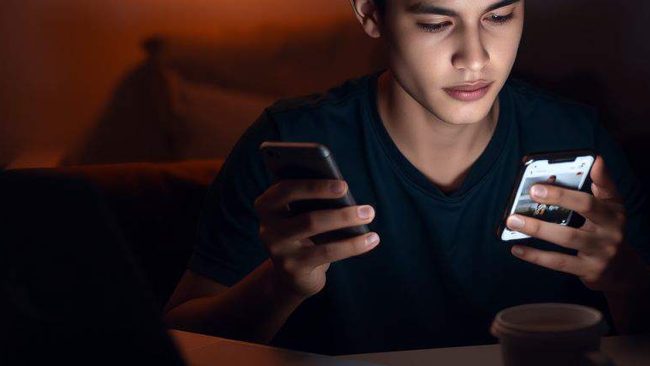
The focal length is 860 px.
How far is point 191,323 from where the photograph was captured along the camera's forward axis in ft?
4.23

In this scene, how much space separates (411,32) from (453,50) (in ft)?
0.27

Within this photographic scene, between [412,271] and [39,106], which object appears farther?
[39,106]

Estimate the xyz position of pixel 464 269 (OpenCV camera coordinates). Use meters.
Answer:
(0.24, 0.15, 1.49)

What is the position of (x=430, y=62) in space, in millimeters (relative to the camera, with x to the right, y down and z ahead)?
(166, -189, 1339)

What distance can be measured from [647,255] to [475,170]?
0.32 m

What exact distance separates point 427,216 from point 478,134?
0.18m

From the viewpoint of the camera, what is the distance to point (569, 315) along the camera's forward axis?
2.56 ft

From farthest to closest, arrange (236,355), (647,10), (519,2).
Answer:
(647,10) > (519,2) > (236,355)

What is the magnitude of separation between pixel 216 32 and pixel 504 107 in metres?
0.97

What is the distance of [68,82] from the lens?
2567 mm

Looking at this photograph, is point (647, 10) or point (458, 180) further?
point (647, 10)

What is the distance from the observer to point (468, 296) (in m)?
1.49

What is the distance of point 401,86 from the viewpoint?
144 cm

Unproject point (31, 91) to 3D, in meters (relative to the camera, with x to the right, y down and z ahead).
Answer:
(-0.85, -0.27, 2.58)

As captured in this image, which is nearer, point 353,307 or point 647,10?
point 353,307

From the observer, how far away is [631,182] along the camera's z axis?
1.48m

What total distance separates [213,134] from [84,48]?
0.60 metres

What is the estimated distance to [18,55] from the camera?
2565mm

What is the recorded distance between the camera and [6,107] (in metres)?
2.60

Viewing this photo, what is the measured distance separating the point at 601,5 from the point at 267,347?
1783 millimetres

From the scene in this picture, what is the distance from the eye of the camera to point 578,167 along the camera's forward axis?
3.69 feet

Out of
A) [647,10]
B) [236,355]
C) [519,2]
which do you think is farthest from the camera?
[647,10]
